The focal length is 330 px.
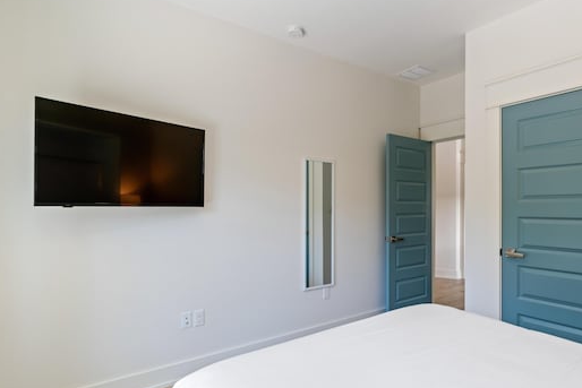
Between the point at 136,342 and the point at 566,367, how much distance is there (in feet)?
7.70

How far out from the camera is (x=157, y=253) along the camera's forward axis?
2.34 m

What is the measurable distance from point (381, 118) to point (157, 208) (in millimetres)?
2473

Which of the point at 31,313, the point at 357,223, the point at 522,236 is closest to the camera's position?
the point at 31,313

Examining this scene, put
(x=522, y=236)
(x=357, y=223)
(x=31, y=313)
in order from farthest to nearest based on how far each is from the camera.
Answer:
1. (x=357, y=223)
2. (x=522, y=236)
3. (x=31, y=313)

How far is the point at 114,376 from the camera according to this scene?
85.6 inches

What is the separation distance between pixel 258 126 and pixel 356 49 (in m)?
1.18

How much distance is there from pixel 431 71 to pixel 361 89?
2.60 ft

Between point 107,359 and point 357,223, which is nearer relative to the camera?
point 107,359

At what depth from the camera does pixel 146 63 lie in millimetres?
2370

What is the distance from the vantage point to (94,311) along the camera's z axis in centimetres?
212

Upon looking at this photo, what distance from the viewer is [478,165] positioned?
8.63ft

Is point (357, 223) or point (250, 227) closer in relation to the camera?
point (250, 227)

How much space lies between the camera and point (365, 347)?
132cm

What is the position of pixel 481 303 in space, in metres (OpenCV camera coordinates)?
(1.54, 0.89, 2.56)

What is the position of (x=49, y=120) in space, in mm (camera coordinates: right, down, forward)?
(-1256, -381, 1847)

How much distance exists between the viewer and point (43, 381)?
6.49 ft

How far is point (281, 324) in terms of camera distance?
2865mm

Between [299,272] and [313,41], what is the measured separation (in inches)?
80.3

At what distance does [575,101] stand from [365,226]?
1.99 m

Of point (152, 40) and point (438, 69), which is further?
point (438, 69)

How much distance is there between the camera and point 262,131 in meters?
2.83

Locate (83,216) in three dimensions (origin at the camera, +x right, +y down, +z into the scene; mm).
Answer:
(-1256, 142, 2114)
